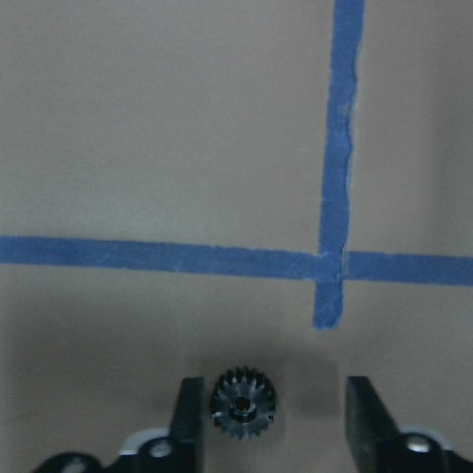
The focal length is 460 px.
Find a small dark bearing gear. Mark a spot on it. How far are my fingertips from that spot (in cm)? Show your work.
Where the fingertips would meet: at (274, 402), depth ~ 16.0 cm
Small dark bearing gear: at (243, 394), depth ~ 15.3 cm
Ahead = object depth - fingertip depth = 15.3 - 16.0 = -0.7 cm
Right of the fingertips ~ -1.1 cm
Down from the fingertips ~ -0.5 cm
Total distance = sqrt(ahead**2 + right**2 + down**2) = sqrt((-0.7)**2 + (-1.1)**2 + (-0.5)**2) = 1.4 cm
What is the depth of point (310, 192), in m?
0.155
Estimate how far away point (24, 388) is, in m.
0.164
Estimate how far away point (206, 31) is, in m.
0.152
